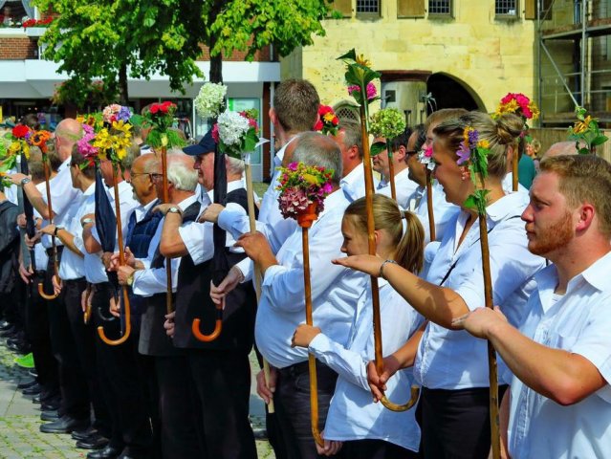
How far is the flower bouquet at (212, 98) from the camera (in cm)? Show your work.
Endpoints: (209, 82), (209, 118)
Real size ≈ 19.7 cm
Size in the image = 118 - 82 = 36 px
Focal length ≈ 1960 px
Depth = focal length × real size / size in the image = 1960 × 19.7 / 36 = 1072.6 cm
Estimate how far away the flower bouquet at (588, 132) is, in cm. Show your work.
Endpoints: (575, 110), (597, 150)
Real size ≈ 24.5 cm
Size in the image = √((597 - 575)² + (150 - 110)²) = 46 px
Depth = focal length × real size / size in the image = 1960 × 24.5 / 46 = 1043.9 cm
